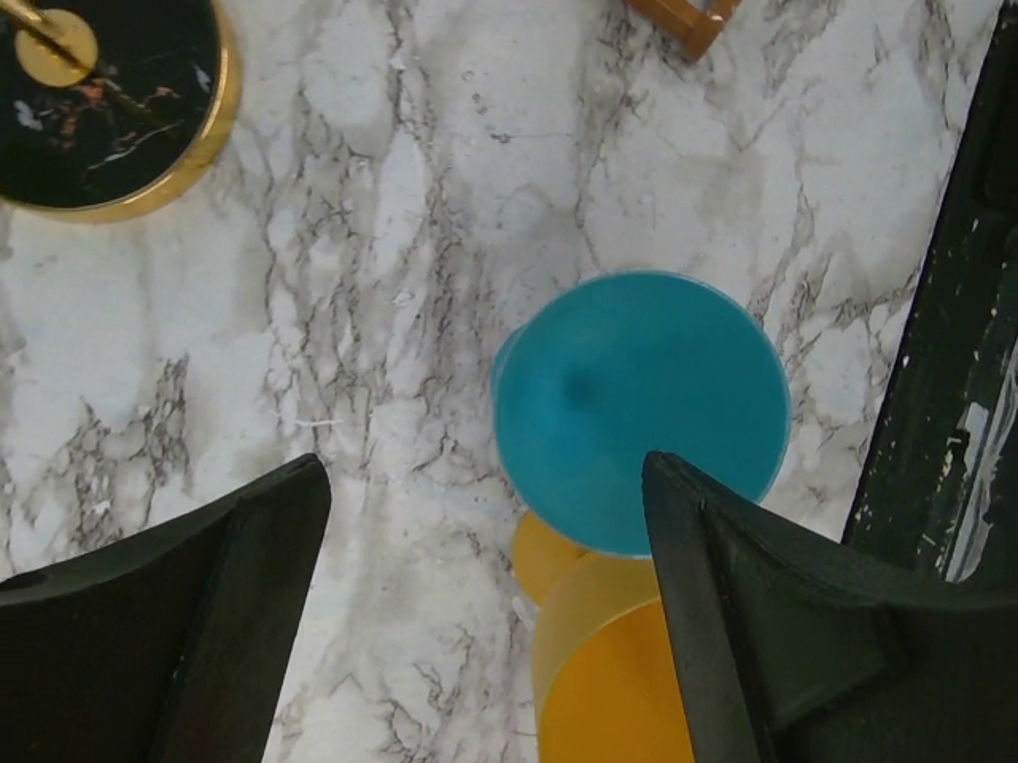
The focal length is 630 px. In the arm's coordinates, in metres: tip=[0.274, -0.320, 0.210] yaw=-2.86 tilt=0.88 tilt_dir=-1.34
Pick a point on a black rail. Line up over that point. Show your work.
Black rail: at (953, 367)
Spot straight below the gripper: (479, 426)
Offset right in the image: about 0.272 m
Offset up in the image: about 0.031 m
Image right, in the arm's axes = (cos(yaw), sin(yaw)) = (cos(-2.86), sin(-2.86)) = (-0.961, -0.278)
Image up, in the arm's axes = (-sin(yaw), cos(yaw)) = (0.278, -0.961)
Move = offset right * image right + offset up * image up = 0.272 * (-0.961, -0.278) + 0.031 * (0.278, -0.961) = (-0.253, -0.105) m
Goal = tip + move = (0.274, -0.320) + (-0.253, -0.105) = (0.021, -0.425) m
Distance to move = sqrt((-0.253)^2 + (-0.105)^2) = 0.274 m
Already lined up (within 0.02 m)? 0.274 >= 0.02, so no
